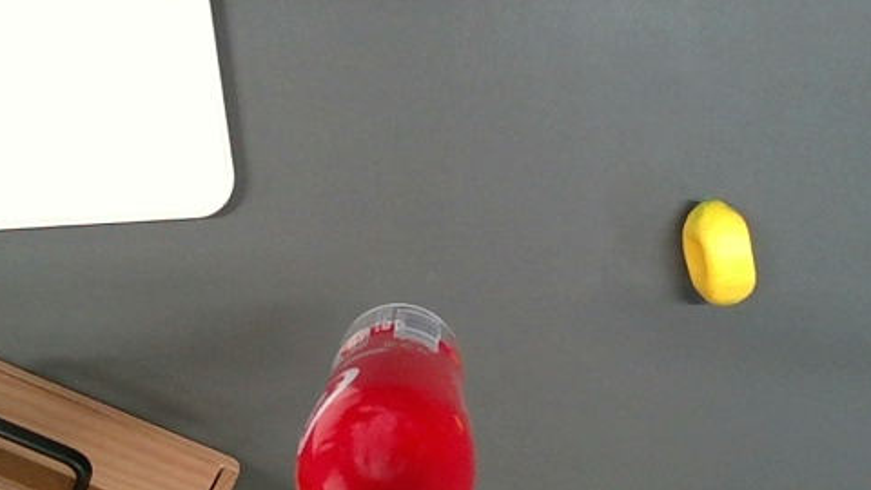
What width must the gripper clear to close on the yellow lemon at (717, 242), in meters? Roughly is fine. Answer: 0.05 m
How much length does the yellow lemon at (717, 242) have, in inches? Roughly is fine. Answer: 3 in
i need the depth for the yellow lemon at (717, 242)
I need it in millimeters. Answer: 522 mm
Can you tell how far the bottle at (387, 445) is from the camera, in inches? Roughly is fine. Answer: 7 in
